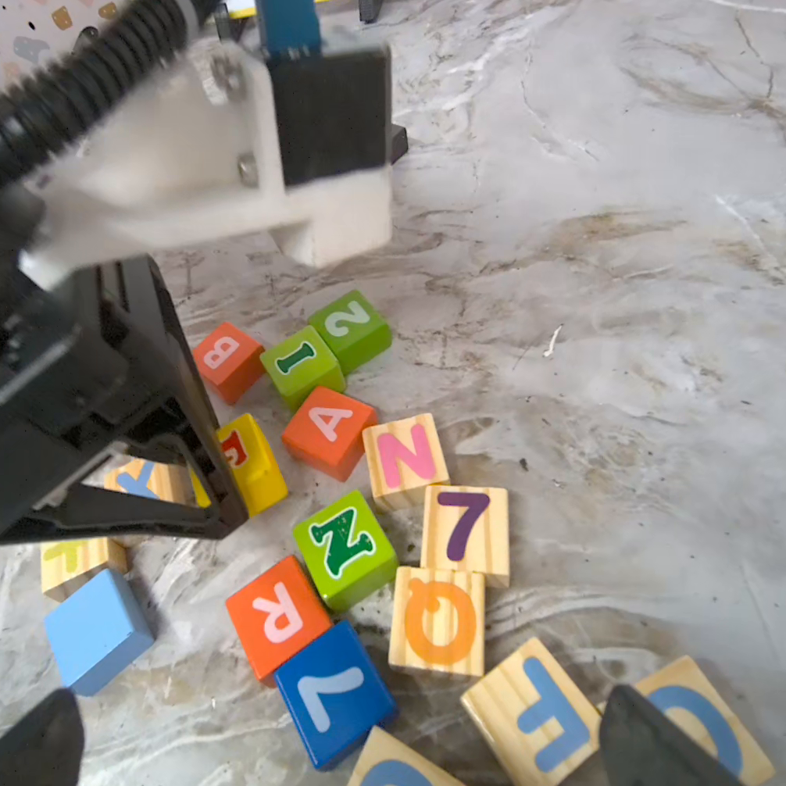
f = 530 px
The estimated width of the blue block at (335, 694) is 2.9 cm.
